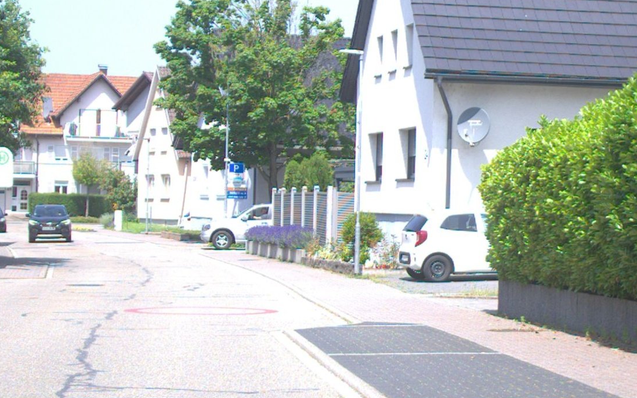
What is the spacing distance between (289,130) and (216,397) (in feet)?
199

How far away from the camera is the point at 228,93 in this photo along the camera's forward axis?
78.4m

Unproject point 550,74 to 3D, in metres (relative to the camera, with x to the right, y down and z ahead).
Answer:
(5.06, -2.69, 43.41)

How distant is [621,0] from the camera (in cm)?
4565

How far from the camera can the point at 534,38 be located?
44268mm

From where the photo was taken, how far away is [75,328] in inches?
1038

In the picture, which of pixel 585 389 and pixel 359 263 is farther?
pixel 359 263

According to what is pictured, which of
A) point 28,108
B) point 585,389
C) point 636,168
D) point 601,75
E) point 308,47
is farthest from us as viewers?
point 308,47

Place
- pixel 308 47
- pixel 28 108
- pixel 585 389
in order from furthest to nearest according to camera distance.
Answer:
1. pixel 308 47
2. pixel 28 108
3. pixel 585 389

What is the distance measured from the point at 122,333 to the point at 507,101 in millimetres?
20453

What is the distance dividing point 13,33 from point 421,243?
15.9 meters

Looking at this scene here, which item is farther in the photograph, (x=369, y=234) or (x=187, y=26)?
(x=187, y=26)

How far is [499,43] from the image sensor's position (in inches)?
1731

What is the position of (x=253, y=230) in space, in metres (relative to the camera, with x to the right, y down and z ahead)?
(-2.39, 1.13, 73.05)

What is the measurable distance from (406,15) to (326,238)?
791 centimetres

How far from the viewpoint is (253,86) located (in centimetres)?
7640

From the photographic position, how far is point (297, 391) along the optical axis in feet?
57.0

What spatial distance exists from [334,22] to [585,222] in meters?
54.6

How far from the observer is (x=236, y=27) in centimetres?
7895

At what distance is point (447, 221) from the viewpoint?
40825 mm

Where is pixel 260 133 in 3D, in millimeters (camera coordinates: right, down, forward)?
(-2281, -2566, 78853)

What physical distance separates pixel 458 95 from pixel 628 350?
22624 millimetres

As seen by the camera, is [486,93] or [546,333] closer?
[546,333]
